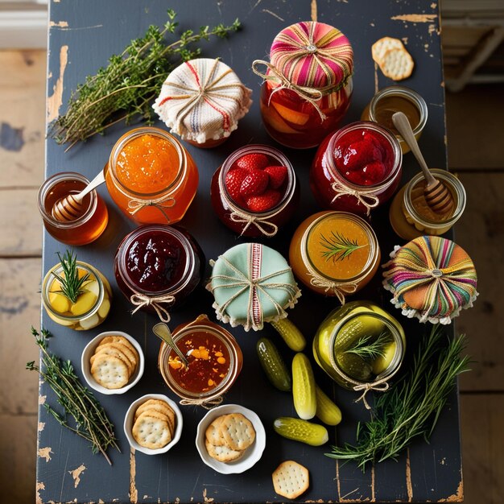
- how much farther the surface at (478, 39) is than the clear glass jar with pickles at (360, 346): 360 millimeters
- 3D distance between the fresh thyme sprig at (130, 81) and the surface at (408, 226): 323 millimeters
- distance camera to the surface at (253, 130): 926 millimeters
